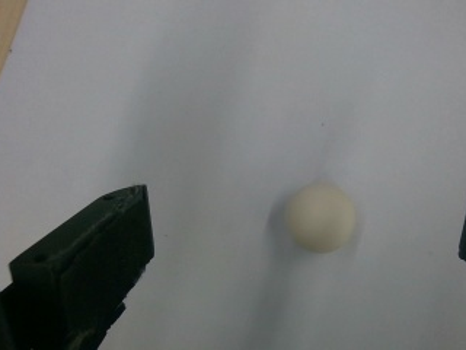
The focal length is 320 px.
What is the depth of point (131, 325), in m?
0.206
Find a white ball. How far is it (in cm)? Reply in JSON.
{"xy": [319, 215], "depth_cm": 16.7}
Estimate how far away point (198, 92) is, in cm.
21.6
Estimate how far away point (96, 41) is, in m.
0.228
